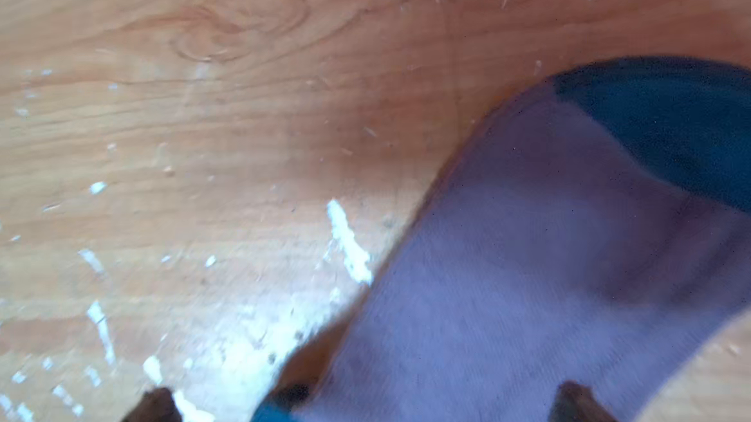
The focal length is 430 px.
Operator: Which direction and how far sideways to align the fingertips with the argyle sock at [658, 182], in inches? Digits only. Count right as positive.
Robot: 3.0
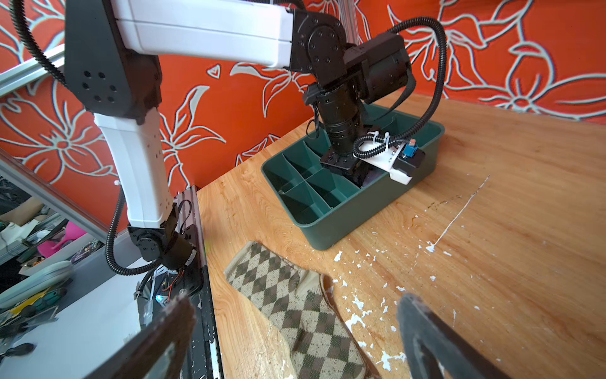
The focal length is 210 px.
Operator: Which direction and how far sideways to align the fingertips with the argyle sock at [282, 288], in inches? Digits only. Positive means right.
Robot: -0.8
